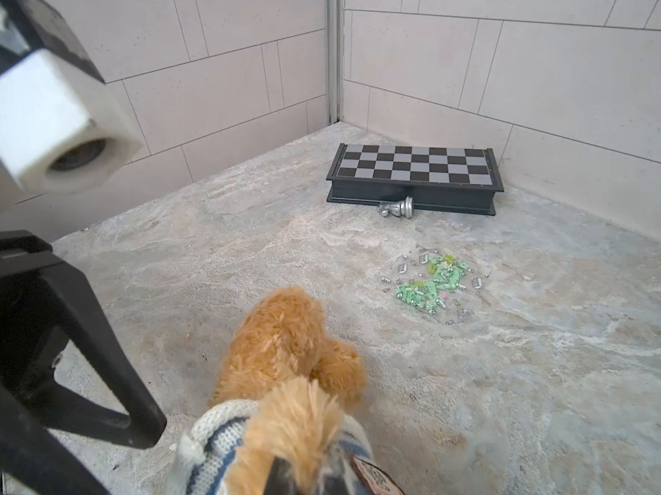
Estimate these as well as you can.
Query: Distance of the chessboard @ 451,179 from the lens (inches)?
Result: 18.7 inches
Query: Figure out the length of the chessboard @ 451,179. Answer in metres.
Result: 0.248 metres
